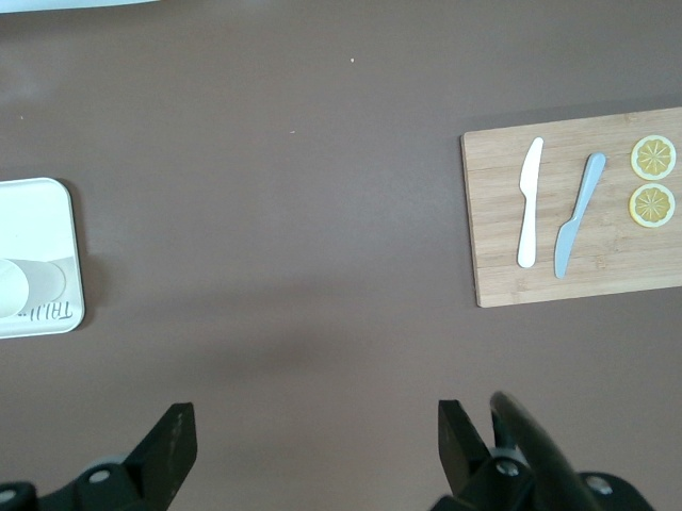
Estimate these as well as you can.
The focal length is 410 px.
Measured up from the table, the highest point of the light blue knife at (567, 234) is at 17 mm.
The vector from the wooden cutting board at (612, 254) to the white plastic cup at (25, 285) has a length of 776 mm.
